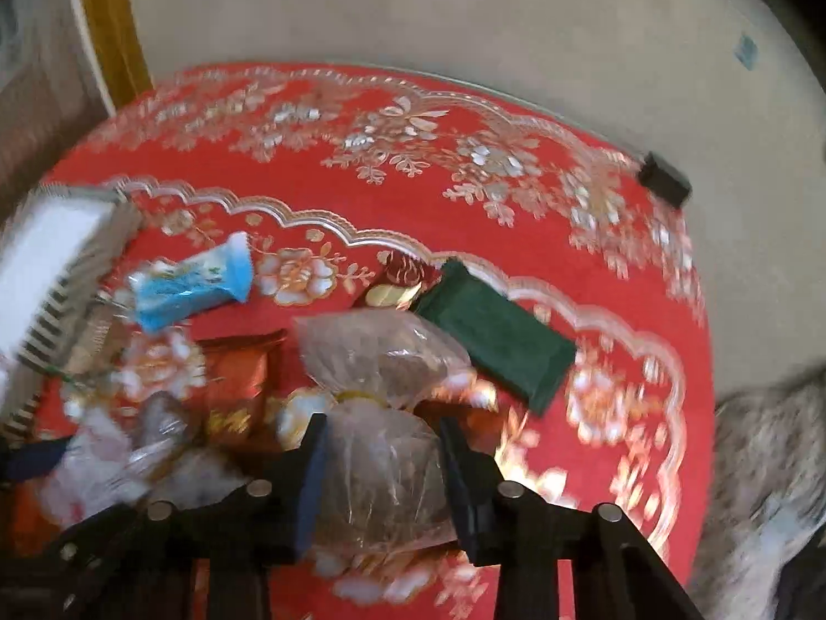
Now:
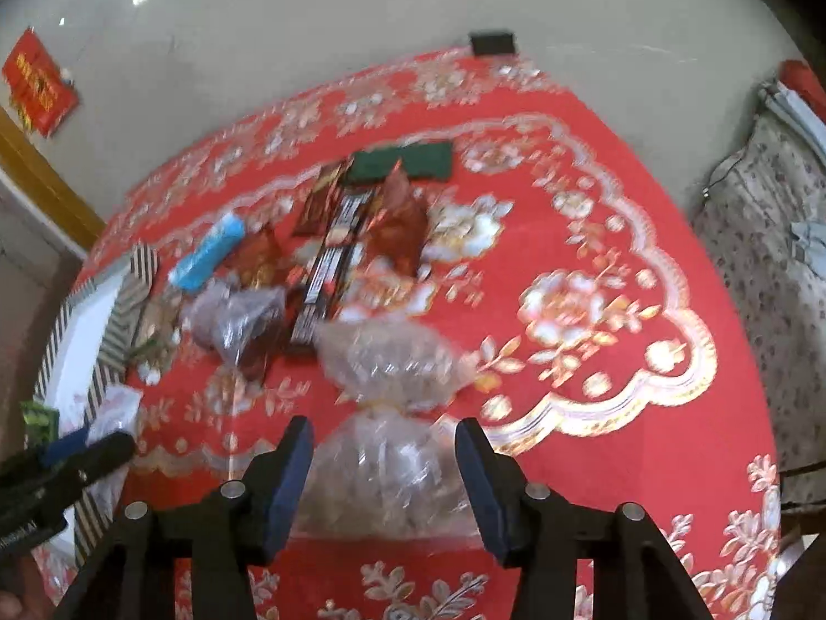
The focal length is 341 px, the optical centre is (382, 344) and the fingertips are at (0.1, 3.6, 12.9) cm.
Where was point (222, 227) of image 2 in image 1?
[224, 266]
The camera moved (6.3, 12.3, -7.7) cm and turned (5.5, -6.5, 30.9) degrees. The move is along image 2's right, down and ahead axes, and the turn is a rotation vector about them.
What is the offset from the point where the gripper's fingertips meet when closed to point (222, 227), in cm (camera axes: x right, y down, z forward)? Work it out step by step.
In image 1: (224, 266)
Lens distortion: too large to triangulate
Depth by eye: about 26.1 cm
Right of the camera: about -14.0 cm
Down from the camera: about -10.2 cm
Offset = (right, down, depth) - fingertips = (-14.0, -10.2, 26.1) - (0.1, 3.6, 12.9) = (-14.1, -13.8, 13.2) cm
Between the fingers? no
